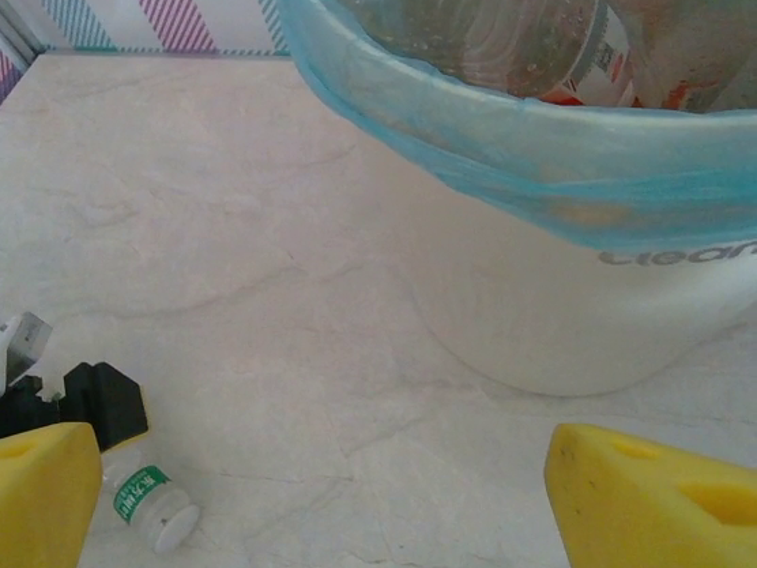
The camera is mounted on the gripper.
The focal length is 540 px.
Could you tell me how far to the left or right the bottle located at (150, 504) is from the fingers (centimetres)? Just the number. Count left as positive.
11.6
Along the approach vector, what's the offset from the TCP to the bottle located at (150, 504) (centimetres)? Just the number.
18.3
